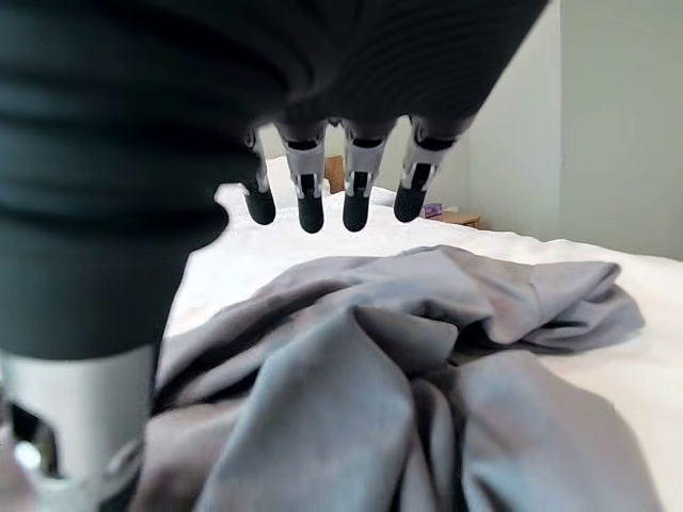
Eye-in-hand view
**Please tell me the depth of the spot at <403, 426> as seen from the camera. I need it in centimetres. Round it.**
8

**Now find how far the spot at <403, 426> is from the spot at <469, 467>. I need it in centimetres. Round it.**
2

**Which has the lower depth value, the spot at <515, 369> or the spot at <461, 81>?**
spot at <461, 81>

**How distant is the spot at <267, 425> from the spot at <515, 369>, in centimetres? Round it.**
8

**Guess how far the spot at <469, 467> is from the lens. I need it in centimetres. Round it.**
8

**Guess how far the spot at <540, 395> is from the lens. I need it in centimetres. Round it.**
10

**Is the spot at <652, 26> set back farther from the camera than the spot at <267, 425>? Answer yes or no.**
Yes

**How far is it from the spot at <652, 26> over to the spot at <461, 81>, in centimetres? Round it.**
118

